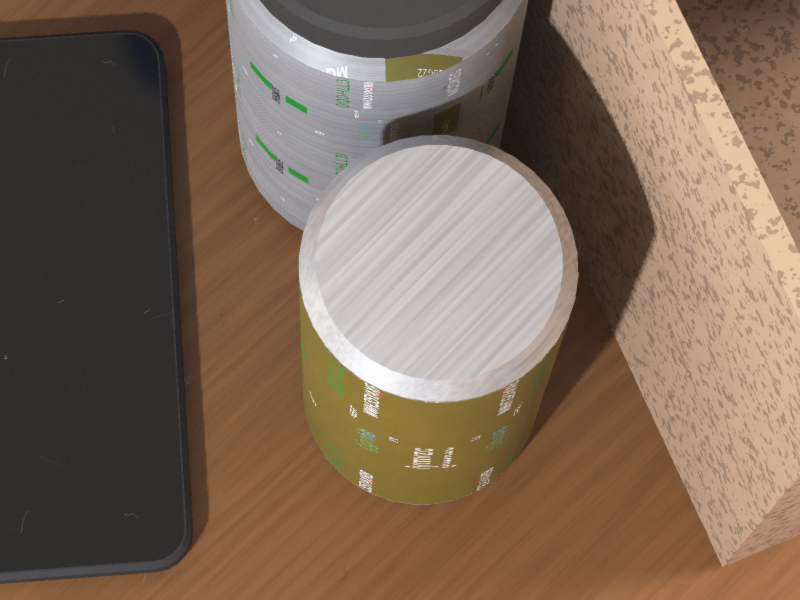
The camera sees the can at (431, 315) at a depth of 57.0 cm.
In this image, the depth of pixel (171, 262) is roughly 69.1 cm.
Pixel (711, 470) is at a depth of 64.8 cm.
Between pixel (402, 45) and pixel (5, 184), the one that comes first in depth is pixel (402, 45).
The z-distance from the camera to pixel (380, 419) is 59.5 cm.
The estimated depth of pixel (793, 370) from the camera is 54.0 cm.
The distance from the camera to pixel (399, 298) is 57.1 cm.
